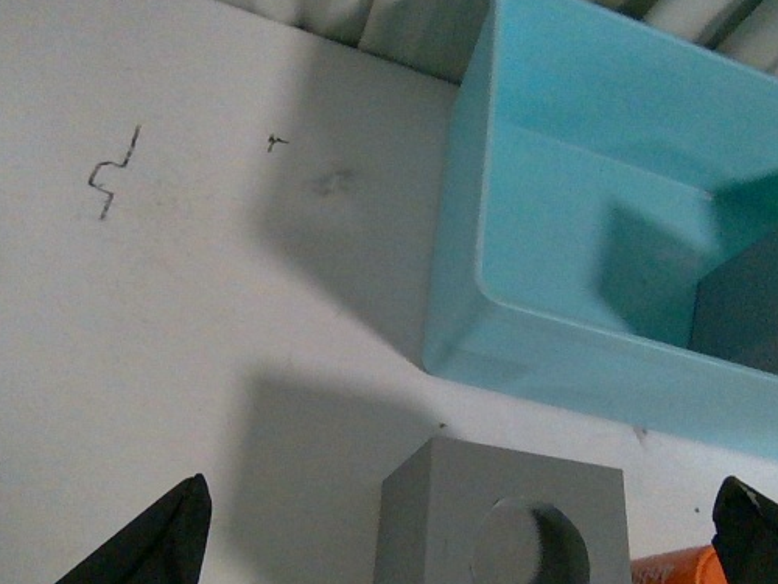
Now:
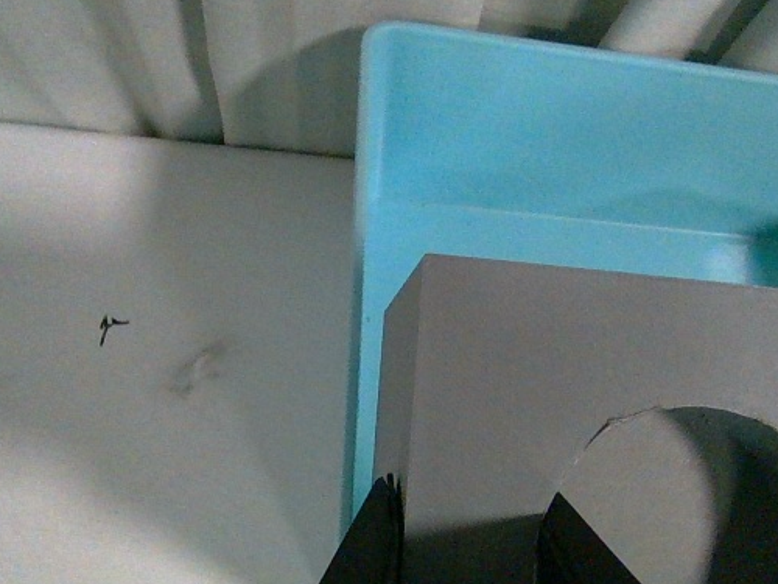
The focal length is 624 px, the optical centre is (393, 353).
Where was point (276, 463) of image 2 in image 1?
[382, 251]
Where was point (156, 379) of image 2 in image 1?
[305, 181]
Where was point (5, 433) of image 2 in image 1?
[201, 189]
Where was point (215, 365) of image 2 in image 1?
[346, 183]
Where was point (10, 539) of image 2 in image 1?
[202, 251]
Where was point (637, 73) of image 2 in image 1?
[662, 44]
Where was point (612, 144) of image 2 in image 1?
[636, 96]
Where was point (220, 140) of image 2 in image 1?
[353, 43]
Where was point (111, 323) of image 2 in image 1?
[276, 140]
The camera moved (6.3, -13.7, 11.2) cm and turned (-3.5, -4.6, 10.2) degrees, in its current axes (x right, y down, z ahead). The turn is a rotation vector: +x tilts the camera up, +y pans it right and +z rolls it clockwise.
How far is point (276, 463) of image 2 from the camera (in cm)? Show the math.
Match in image 1: (382, 251)
Lens distortion: small
With the camera's turn undone = (382, 251) rotated by (3.5, 4.6, -10.2) degrees = (411, 211)
Shift in y = 211 - 463 = -252 px
Pixels from centre = 211 - 353 = -142 px
Depth = (focal length · move down - pixels from centre · move ahead) / shift = (624 · (-13.7) - (-142) · 11.2) / (-252) = (-8548.8 - (-1590.4)) / (-252) = -6958.4 / (-252) = 27.6 cm
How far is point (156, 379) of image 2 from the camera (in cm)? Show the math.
Match in image 1: (305, 181)
Lens distortion: small
With the camera's turn undone = (305, 181) rotated by (3.5, 4.6, -10.2) degrees = (322, 156)
Shift in y = 156 - 379 = -223 px
Pixels from centre = 156 - 353 = -197 px
Depth = (focal length · move down - pixels from centre · move ahead) / shift = (624 · (-13.7) - (-197) · 11.2) / (-223) = (-8548.8 - (-2206.4)) / (-223) = -6342.4 / (-223) = 28.4 cm
